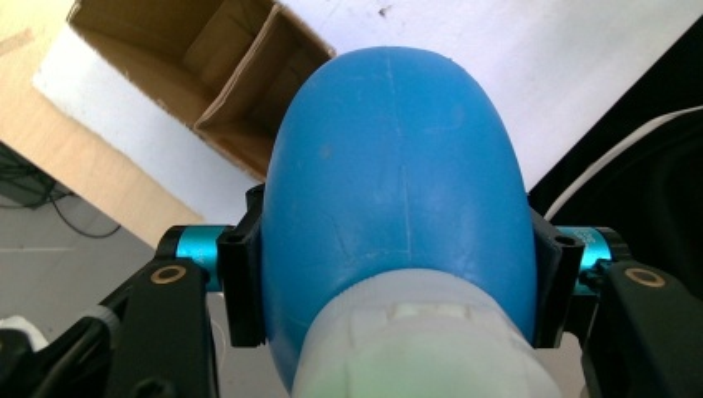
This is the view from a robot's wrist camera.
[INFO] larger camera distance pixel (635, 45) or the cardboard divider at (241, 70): Pixel (635, 45).
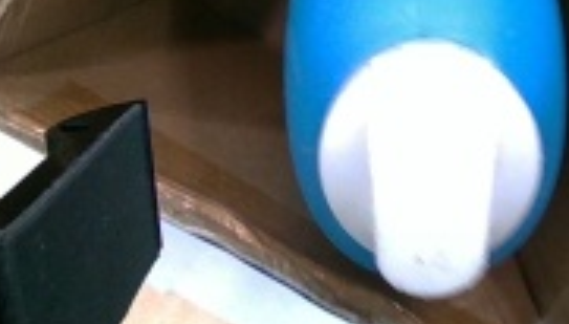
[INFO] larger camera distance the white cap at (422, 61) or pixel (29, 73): Pixel (29, 73).
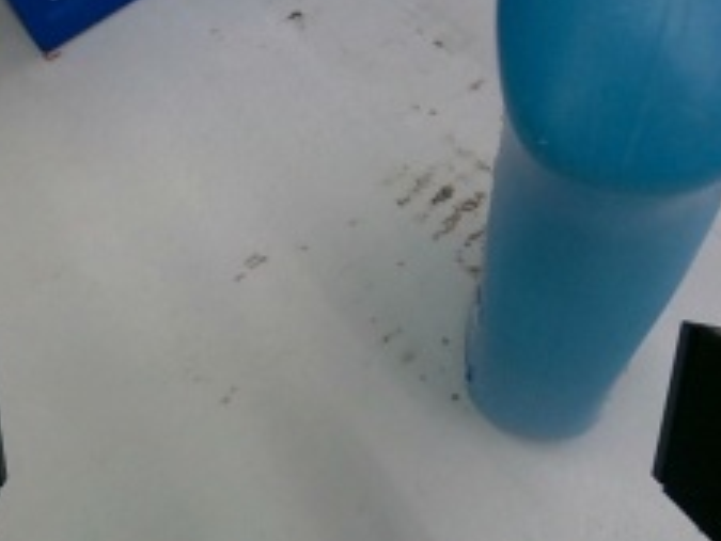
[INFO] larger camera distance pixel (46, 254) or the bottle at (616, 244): Pixel (46, 254).
